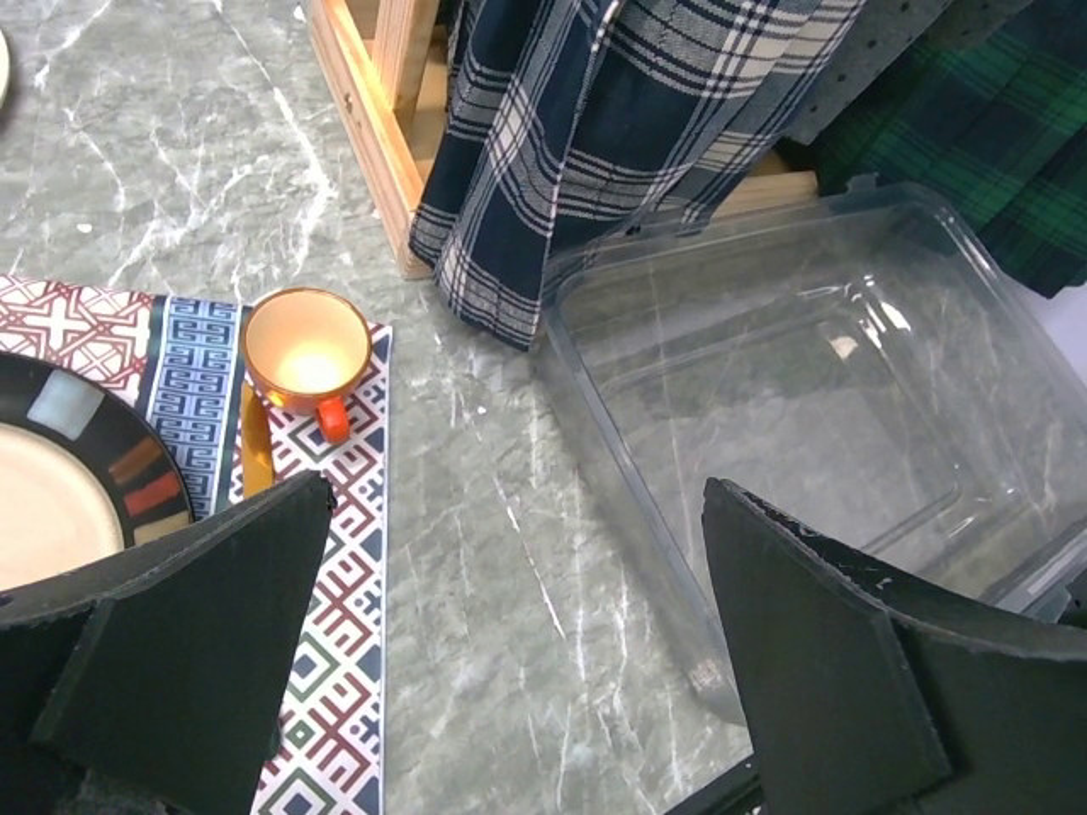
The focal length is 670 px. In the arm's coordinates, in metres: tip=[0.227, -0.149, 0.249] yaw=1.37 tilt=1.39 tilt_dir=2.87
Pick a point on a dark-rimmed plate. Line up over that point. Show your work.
Dark-rimmed plate: pixel (68, 476)
Spot straight below the gripper: (370, 645)
Error right in the picture ≈ -0.155 m
Error up in the picture ≈ 0.065 m
Picture right, in the arm's axes = (cos(yaw), sin(yaw)) = (cos(1.37), sin(1.37)) = (0.199, 0.980)
Picture up, in the arm's axes = (-sin(yaw), cos(yaw)) = (-0.980, 0.199)
Move = error right × picture right + error up × picture up = -0.155 × (0.199, 0.980) + 0.065 × (-0.980, 0.199) = (-0.095, -0.139) m
Target = tip + move = (0.227, -0.149) + (-0.095, -0.139) = (0.132, -0.288) m
Distance to move = √((-0.095)² + (-0.139)²) = 0.168 m
Already lined up (within 0.02 m)? 0.168 ≥ 0.02, so no
